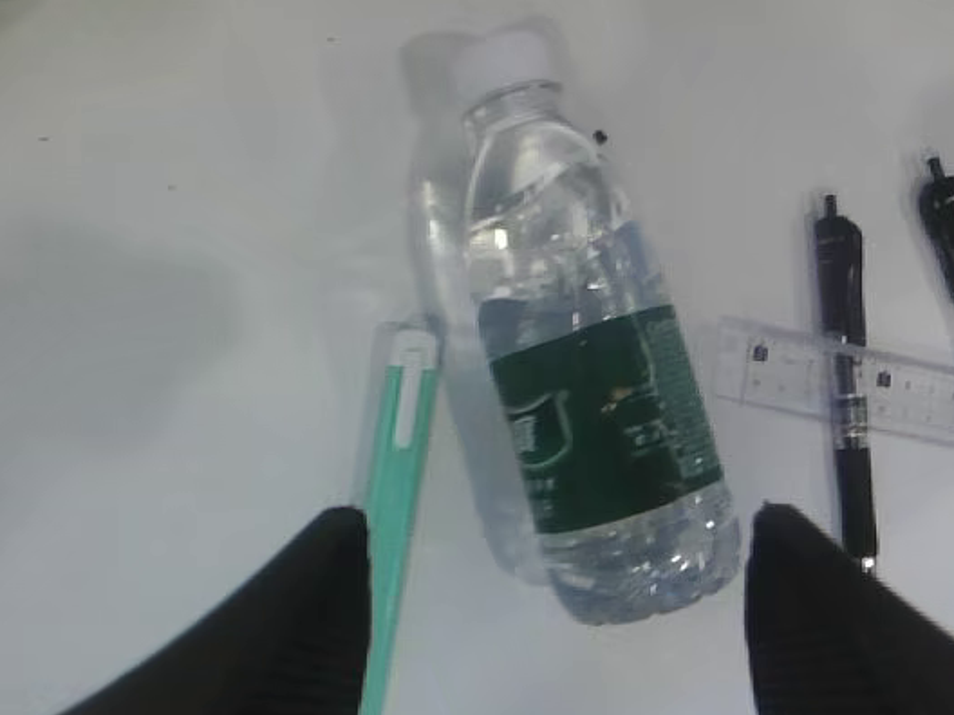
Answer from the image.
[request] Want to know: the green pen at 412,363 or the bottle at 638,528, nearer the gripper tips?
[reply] the bottle
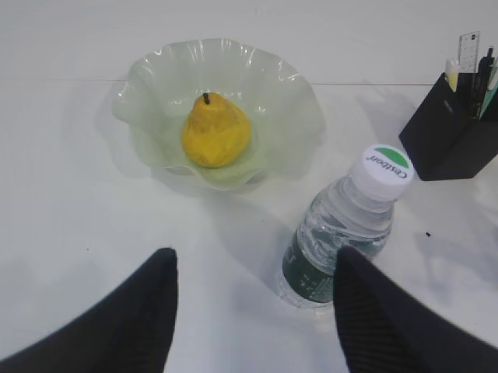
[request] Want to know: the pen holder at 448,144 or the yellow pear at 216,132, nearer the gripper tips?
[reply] the yellow pear
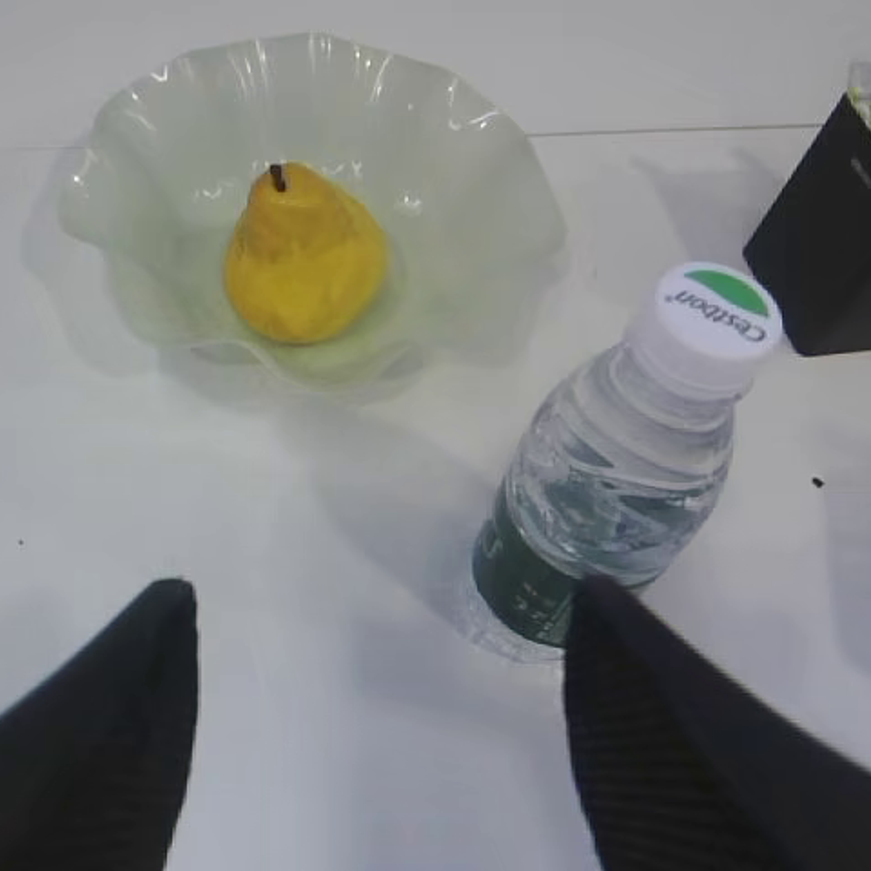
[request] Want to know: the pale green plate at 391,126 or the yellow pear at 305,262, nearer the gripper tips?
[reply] the yellow pear
